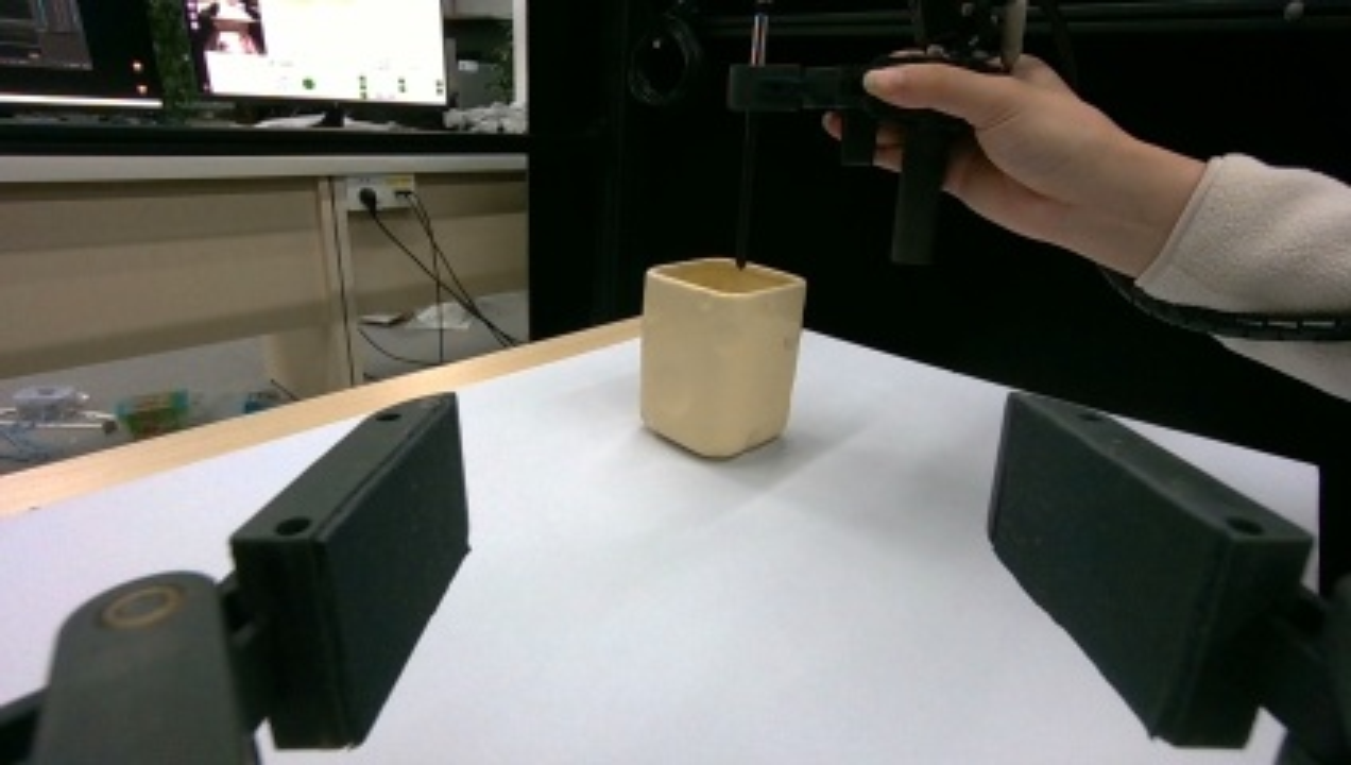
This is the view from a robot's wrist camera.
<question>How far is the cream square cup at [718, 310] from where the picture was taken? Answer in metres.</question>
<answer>0.398 metres</answer>
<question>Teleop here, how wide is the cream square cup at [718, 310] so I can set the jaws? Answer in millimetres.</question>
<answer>97 millimetres</answer>
